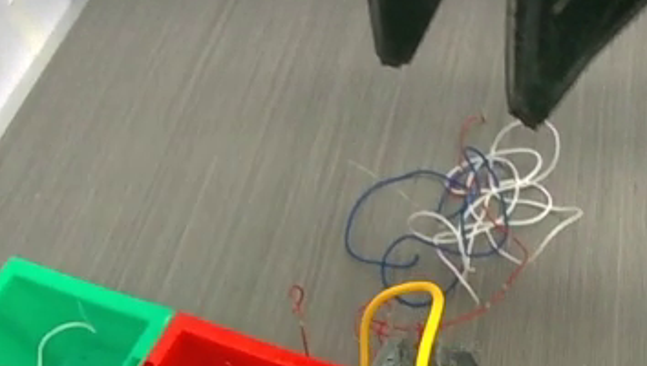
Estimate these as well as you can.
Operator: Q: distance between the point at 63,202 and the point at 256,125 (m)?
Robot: 0.156 m
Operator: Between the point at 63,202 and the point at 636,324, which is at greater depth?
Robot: the point at 63,202
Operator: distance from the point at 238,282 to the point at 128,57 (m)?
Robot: 0.277 m
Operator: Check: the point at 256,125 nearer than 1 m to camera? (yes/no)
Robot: yes
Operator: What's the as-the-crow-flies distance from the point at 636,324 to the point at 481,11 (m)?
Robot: 0.315 m
